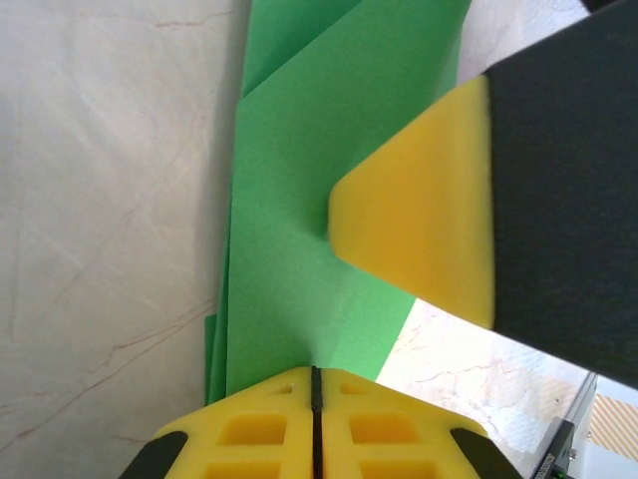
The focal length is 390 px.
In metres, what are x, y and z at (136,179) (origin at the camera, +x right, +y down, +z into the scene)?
(-0.031, -0.011, 0.068)

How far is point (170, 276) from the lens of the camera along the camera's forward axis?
0.246 feet

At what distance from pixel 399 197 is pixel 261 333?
0.151 feet

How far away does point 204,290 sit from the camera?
8.1cm

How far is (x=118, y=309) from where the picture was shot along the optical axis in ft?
0.226

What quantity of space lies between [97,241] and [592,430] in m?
0.777

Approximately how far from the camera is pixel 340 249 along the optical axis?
8.3 cm

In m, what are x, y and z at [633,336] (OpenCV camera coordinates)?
(0.038, 0.011, 0.045)

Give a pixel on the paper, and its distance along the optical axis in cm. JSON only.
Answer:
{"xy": [319, 150], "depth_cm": 9.3}

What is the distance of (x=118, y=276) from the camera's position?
0.223 feet

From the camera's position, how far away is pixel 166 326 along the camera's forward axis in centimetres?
7.6

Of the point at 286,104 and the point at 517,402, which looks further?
the point at 517,402

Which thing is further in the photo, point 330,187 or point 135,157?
point 330,187

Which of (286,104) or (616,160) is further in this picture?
(286,104)

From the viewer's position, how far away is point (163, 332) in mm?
76

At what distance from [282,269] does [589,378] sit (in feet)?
2.064

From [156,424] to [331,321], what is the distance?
0.159 feet

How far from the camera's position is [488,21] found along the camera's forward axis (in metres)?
0.156
